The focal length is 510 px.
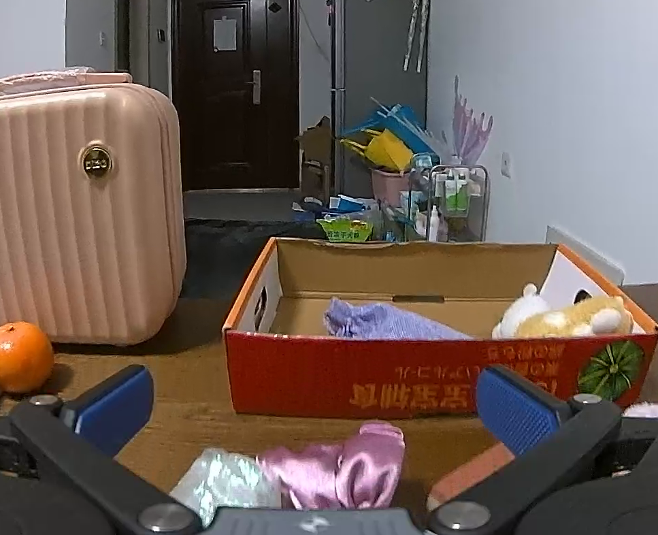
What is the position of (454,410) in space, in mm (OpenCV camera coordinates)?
(93, 106, 359)

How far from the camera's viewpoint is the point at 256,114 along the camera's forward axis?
4.575 m

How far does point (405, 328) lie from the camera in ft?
1.368

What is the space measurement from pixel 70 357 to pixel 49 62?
246.2 cm

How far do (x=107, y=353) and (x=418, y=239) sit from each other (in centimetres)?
187.5

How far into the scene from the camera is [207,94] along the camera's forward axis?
446.8cm

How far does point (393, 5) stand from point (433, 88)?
55.5 cm

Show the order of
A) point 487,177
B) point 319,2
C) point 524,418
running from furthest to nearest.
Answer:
1. point 319,2
2. point 487,177
3. point 524,418

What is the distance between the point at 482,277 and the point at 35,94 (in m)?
0.492

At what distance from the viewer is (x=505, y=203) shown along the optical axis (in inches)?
73.44

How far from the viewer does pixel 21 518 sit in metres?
0.052

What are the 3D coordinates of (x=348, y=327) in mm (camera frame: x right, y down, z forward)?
(17, 52, 443)

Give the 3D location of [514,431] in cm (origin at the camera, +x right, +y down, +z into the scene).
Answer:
(4.6, 4.1, 11.8)

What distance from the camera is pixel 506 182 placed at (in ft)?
6.048

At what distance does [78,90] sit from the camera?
0.369m

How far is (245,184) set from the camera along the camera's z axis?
15.704 feet

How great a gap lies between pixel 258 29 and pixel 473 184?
3.196 metres

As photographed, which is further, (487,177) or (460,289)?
(487,177)

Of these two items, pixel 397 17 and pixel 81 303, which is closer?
pixel 81 303

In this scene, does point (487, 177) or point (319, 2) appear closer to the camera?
point (487, 177)

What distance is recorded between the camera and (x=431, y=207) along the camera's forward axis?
2.062m

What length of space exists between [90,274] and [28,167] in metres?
0.108

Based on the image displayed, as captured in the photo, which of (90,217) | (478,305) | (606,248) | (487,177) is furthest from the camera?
(487,177)
